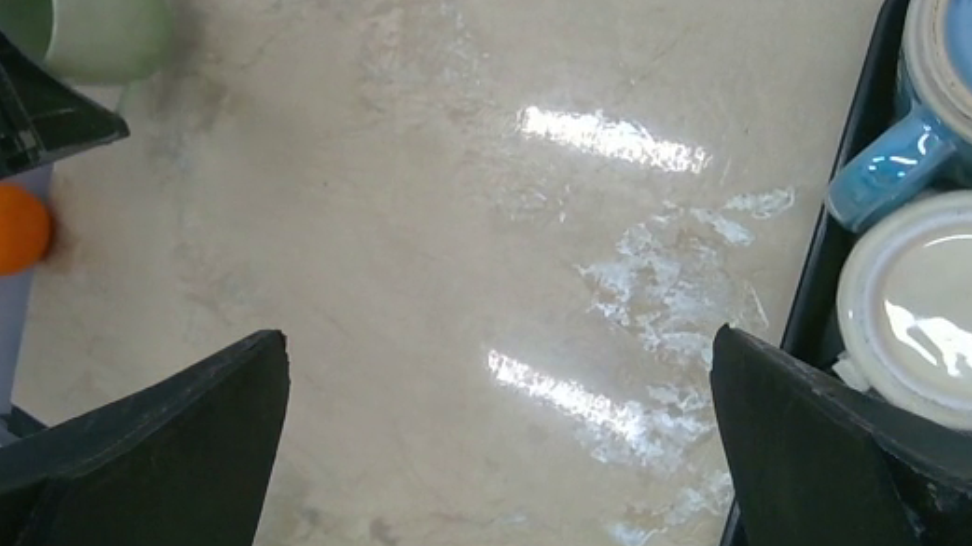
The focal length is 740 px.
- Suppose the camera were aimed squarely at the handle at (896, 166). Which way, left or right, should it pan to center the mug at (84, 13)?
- left
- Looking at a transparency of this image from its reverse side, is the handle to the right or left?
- left
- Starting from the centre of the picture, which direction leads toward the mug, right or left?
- left
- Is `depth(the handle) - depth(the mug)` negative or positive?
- negative
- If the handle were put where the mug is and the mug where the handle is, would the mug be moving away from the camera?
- no
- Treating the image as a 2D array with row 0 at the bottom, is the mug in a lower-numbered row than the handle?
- no
